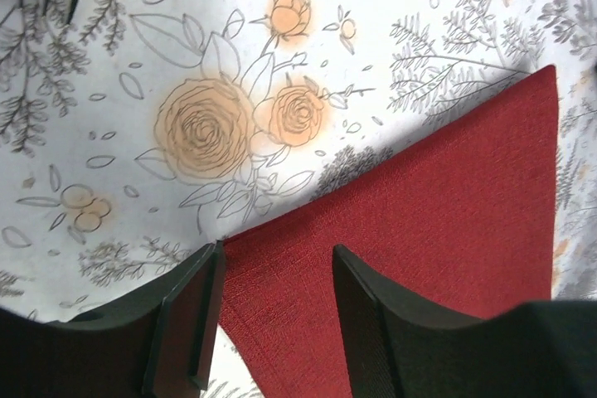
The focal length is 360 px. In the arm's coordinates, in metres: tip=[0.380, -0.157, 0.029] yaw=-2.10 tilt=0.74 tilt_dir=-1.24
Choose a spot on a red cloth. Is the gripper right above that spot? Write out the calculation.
Red cloth: at (443, 217)
Going straight down, the gripper lands at: (258, 235)
Error right in the picture ≈ 0.124 m
Error up in the picture ≈ -0.013 m (measured in the arm's xy plane; from this camera angle, the point appears above the landing spot)
Picture right, in the arm's axes = (cos(yaw), sin(yaw)) = (cos(-2.10), sin(-2.10)) = (-0.505, -0.863)
Picture up, in the arm's axes = (-sin(yaw), cos(yaw)) = (0.863, -0.505)
Move = error right × picture right + error up × picture up = 0.124 × (-0.505, -0.863) + (-0.013) × (0.863, -0.505) = (-0.074, -0.100) m
Goal = tip + move = (0.380, -0.157) + (-0.074, -0.100) = (0.306, -0.257) m
Distance to move = √((-0.074)² + (-0.100)²) = 0.124 m
Lined up (within 0.02 m)? 0.124 ≥ 0.02, so no
